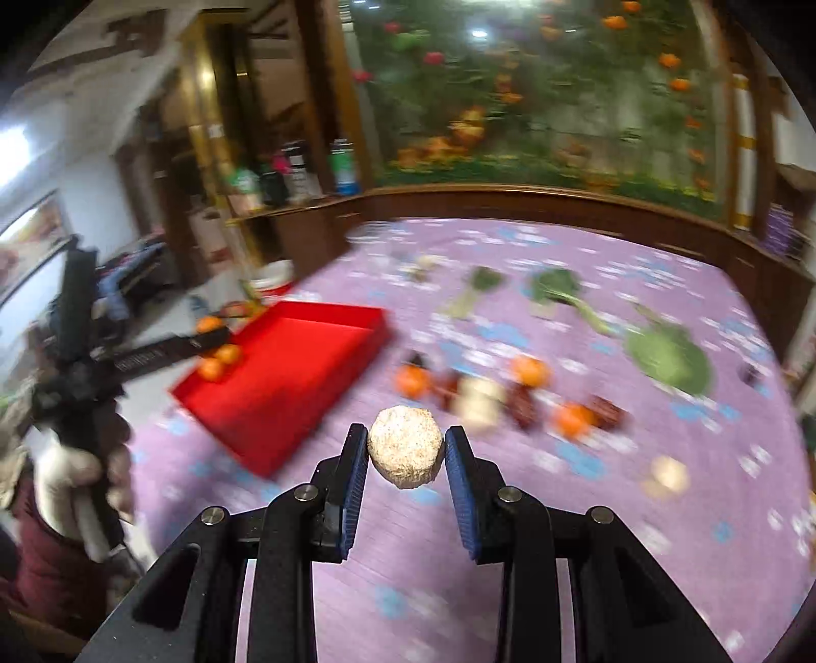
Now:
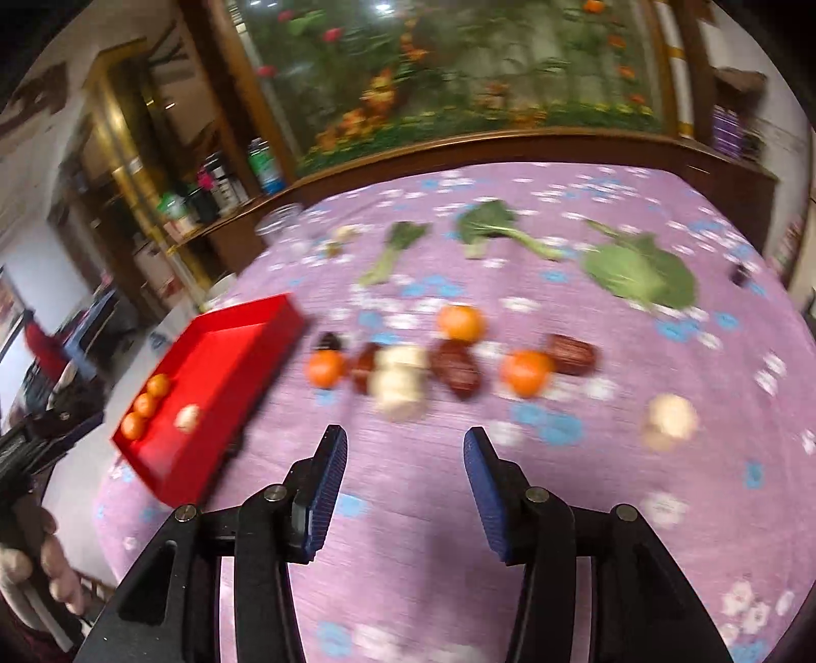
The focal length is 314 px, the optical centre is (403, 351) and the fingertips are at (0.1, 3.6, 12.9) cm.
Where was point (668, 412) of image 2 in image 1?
[667, 470]
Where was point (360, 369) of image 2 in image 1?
[446, 390]
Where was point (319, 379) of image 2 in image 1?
[407, 389]
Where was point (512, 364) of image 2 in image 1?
[562, 412]
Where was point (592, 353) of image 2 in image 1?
[621, 416]
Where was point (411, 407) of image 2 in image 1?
[484, 428]
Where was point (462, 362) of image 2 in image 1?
[526, 402]
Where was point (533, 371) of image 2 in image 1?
[576, 420]
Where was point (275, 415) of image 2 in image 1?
[358, 410]
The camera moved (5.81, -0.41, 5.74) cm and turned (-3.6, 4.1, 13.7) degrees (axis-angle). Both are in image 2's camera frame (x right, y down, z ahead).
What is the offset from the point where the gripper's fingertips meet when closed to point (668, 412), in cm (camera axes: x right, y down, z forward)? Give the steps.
Same point in image 1: (667, 470)
Lens distortion: too large to triangulate
Depth by eye ≈ 13.5 cm
Right of the camera ≈ 15.9 cm
Down from the camera ≈ 3.6 cm
Offset = (right, down, depth) - fingertips = (15.9, 3.6, 13.5) - (0.1, 3.6, 12.9) = (15.8, 0.0, 0.6) cm
Between the fingers? no
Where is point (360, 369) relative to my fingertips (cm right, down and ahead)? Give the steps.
Same point in image 1: (446, 390)
Lens distortion: small
Corrected for the turn = (446, 390) rotated by (3.6, -4.1, -13.7) degrees = (429, 362)
Parallax in x = 429 - 360 = 69 px
Pixels from centre = 429 - 403 = 26 px
Depth = (focal length · move right - pixels from centre · move ahead) / parallax = (314 · 5.81 - 26 · 5.74) / 69 = (1824.34 - 149.24) / 69 = 1675.1 / 69 = 24.3 cm
Right of the camera = (x - centre x) · depth / focal length = (360 - 403) · 24.3 / 314 = -3.3 cm
Down from the camera = (y - centre y) · depth / focal length = (369 - 351) · 24.3 / 314 = 1.4 cm
Offset = (right, down, depth) - fingertips = (-3.3, 1.4, 24.3) - (0.1, 3.6, 12.9) = (-3.4, -2.2, 11.4) cm
Between the fingers? no
